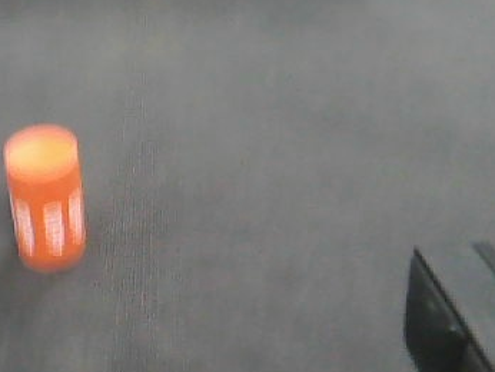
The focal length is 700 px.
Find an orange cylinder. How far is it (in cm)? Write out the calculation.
Location: (42, 153)
Opposite edges: (12, 202), (82, 194)
Span in pixels = sqrt((82 - 12)^2 + (202 - 194)^2) = 70 px
Actual span: about 4.4 cm
Depth = focal length * actual span / span in pixels = 700 * 4.4 / 70 = 44.0 cm
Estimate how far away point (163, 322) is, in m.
0.427
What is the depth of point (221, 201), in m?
0.523
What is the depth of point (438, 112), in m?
0.629
